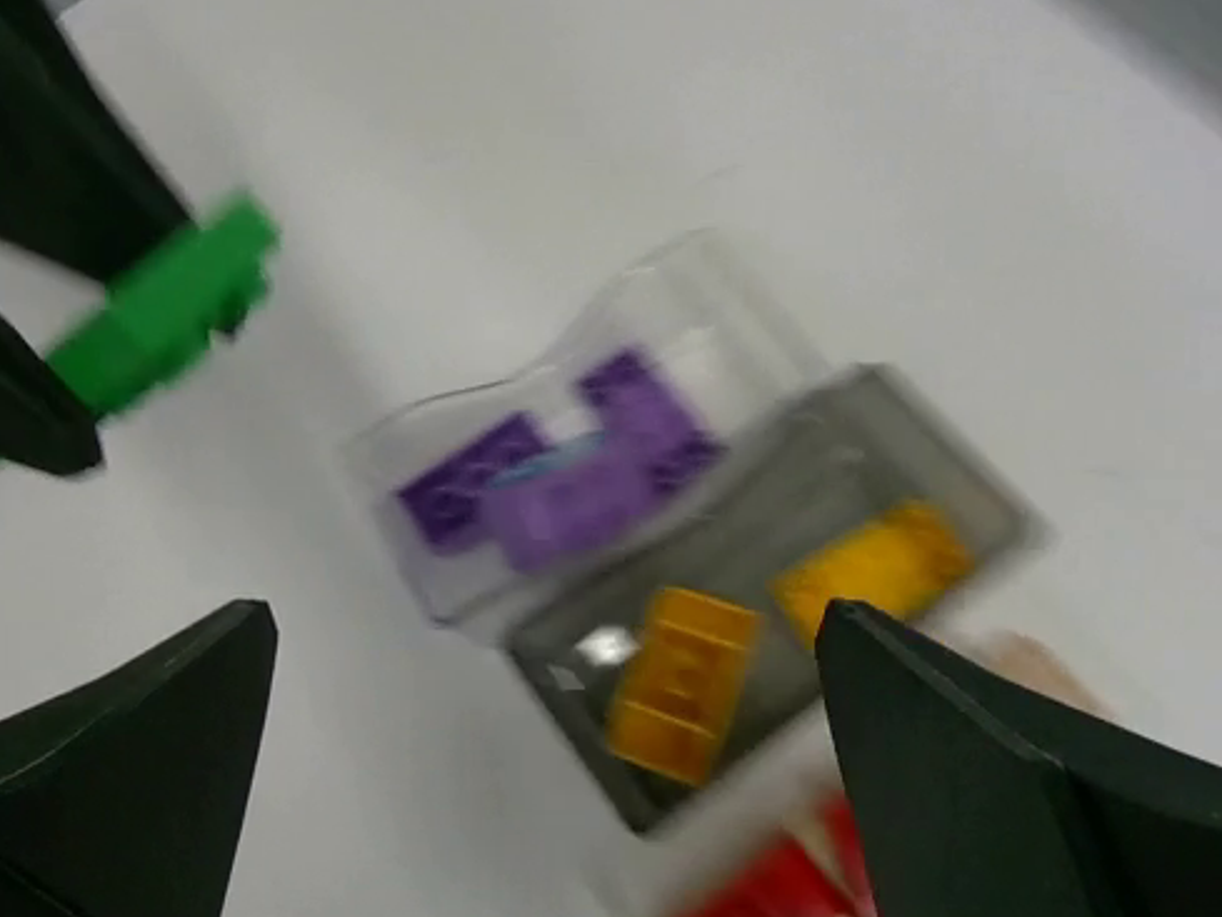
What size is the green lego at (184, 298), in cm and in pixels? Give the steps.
Actual size ≈ 3.8 cm
Opposite edges: (73, 388), (274, 227)
Size in pixels = √((274 − 73)² + (388 − 227)²) = 258 px
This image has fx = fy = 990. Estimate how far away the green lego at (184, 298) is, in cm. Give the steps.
Distance = focal length × actual size / size in pixels = 990 × 3.8 / 258 = 14.6 cm
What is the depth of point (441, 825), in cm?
37.1
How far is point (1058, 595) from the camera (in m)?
0.363
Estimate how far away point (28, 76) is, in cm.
15.0
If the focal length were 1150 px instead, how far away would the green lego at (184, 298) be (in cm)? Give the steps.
Distance = focal length × actual size / size in pixels = 1150 × 3.8 / 258 = 16.9 cm
